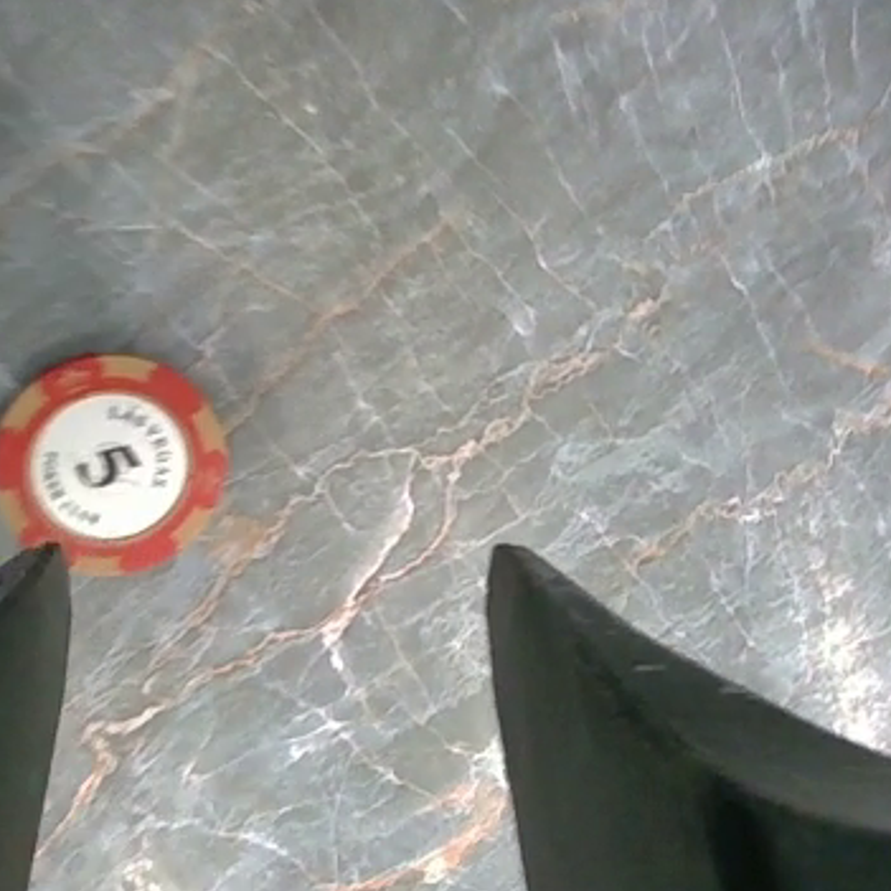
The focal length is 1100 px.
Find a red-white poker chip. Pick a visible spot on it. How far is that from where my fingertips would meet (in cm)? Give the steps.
Where the fingertips would meet: pixel (276, 575), depth ≈ 14.9 cm
Red-white poker chip: pixel (105, 448), depth ≈ 18.6 cm
Ahead = object depth − fingertip depth = 18.6 − 14.9 = 3.7 cm
Right of the fingertips ≈ -3.0 cm
Down from the fingertips ≈ -1.7 cm
Total distance = √(ahead² + right² + down²) = √(3.7² + (-3.0)² + (-1.7)²) = 5.1 cm
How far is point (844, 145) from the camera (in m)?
0.208
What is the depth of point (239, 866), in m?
0.224
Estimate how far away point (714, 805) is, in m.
0.073
